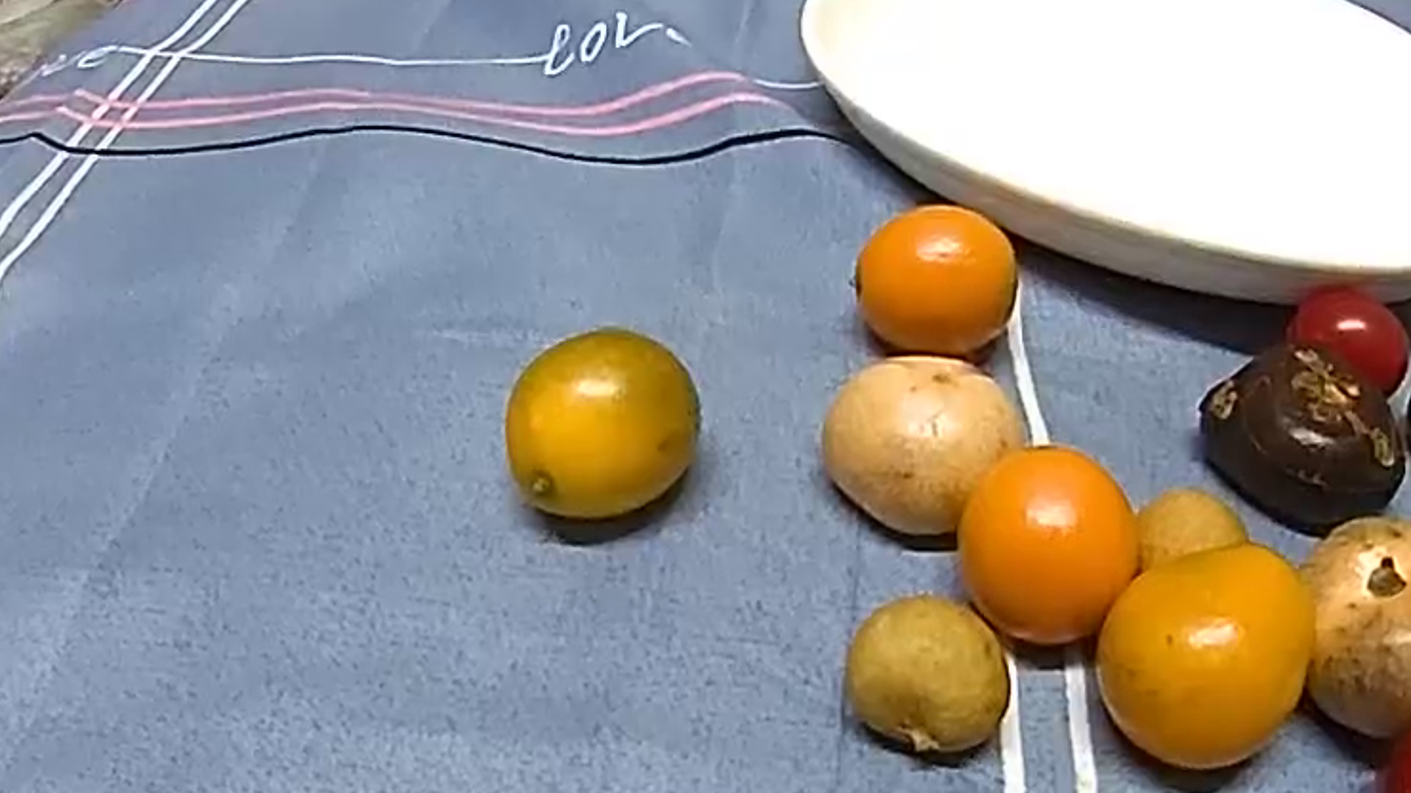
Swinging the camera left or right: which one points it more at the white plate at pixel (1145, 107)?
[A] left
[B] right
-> [B]
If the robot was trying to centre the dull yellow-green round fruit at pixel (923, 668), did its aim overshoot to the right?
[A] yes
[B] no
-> [B]
